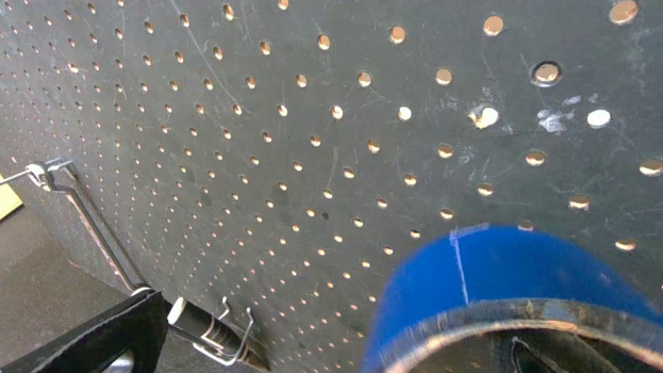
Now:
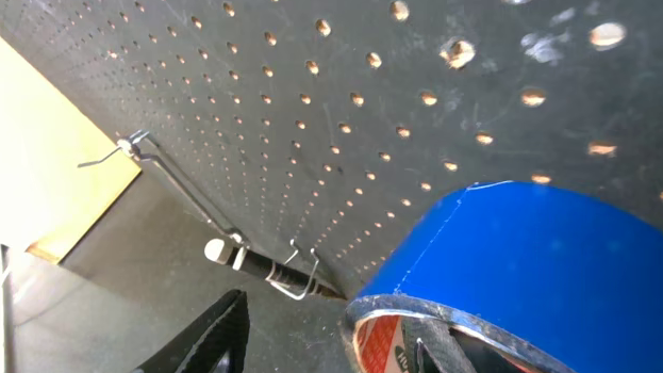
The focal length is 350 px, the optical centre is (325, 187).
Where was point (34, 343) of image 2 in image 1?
out of view
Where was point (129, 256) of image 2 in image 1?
out of view
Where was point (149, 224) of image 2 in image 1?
[11, 280]
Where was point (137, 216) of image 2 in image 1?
out of view
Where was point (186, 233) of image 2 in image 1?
[66, 294]
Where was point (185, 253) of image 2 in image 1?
[62, 318]
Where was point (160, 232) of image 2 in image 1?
[26, 292]
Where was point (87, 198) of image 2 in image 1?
out of view
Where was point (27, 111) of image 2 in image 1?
out of view
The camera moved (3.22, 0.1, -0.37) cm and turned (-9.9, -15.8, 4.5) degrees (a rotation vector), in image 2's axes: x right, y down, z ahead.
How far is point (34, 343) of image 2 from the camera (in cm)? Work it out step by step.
Match in image 1: out of view, so can't triangulate
Depth ≈ 70.8 cm
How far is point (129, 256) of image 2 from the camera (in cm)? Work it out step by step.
Match in image 1: out of view, so can't triangulate
Depth ≈ 72.7 cm
